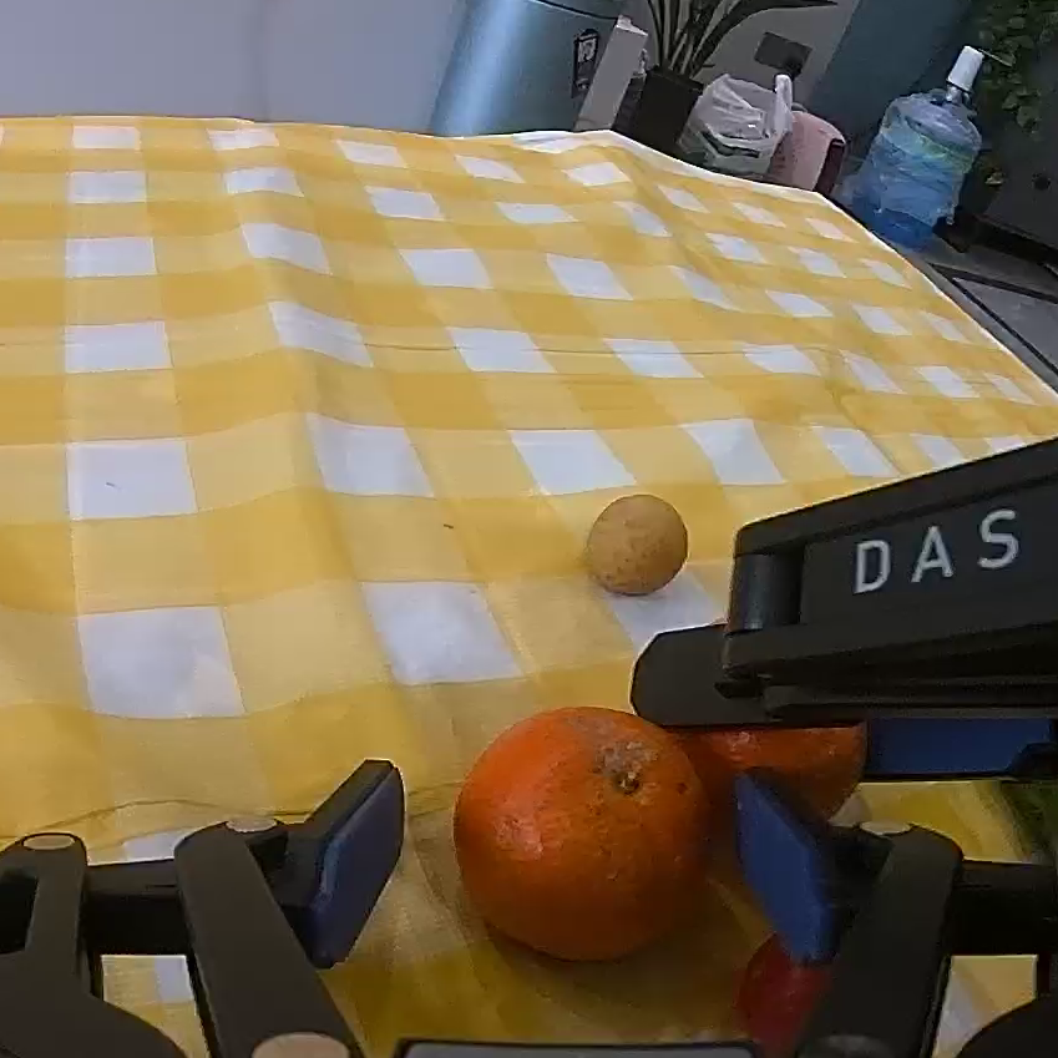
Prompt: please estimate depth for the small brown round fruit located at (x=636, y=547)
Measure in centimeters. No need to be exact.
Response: 22 centimeters.

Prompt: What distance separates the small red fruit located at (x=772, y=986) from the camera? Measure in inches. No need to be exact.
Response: 6 inches.

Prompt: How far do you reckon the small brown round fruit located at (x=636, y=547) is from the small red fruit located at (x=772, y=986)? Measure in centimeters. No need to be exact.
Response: 11 centimeters.

